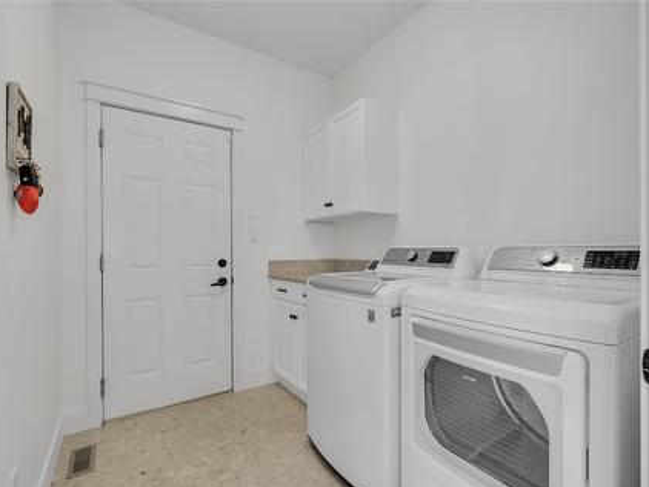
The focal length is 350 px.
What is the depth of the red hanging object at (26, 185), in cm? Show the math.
Edges: (34, 162), (25, 214)
Physical size ≈ 16.6 cm
Apparent size = √((34 − 25)² + (214 − 162)²) = 53 px
Depth = focal length × physical size / apparent size = 350 × 16.6 / 53 = 109.6 cm
